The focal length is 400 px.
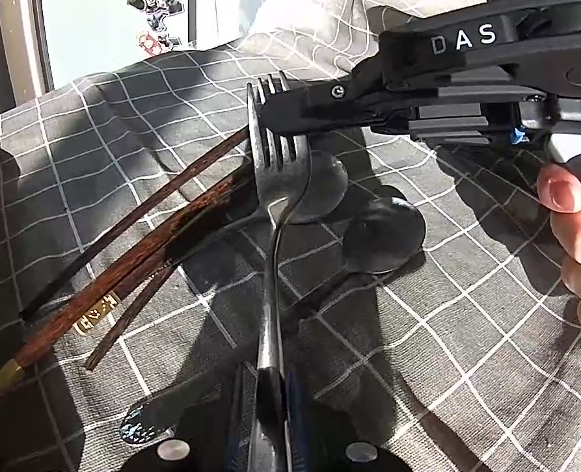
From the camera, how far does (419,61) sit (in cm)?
10.5

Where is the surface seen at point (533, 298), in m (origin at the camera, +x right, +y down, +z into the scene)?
(0.137, 0.031, 0.193)

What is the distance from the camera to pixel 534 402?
0.476 ft

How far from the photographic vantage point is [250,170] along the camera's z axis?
23.2 cm

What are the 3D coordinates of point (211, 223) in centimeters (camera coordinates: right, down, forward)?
(-4.0, -0.6, 20.4)

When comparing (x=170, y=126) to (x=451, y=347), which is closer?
(x=451, y=347)

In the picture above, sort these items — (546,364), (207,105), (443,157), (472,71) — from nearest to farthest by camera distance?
(472,71), (546,364), (443,157), (207,105)

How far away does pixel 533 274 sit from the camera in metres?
0.206

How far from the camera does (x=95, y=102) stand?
11.70 inches

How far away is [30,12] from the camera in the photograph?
557 millimetres

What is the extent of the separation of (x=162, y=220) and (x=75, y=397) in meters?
0.105

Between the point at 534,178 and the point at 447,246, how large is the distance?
120mm

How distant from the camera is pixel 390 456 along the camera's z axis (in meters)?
0.072

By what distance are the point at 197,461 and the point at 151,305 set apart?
0.106 meters

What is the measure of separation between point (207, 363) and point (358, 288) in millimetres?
78

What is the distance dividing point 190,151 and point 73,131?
10.3cm

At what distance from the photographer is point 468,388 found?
15.0 cm

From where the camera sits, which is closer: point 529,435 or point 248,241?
point 529,435

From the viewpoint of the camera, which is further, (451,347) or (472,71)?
(451,347)

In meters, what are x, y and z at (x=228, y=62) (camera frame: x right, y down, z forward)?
(-0.062, -0.181, 0.384)

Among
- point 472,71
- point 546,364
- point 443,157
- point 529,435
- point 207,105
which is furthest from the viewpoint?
point 207,105

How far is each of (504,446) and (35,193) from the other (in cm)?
28.7

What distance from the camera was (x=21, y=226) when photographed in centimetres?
19.3
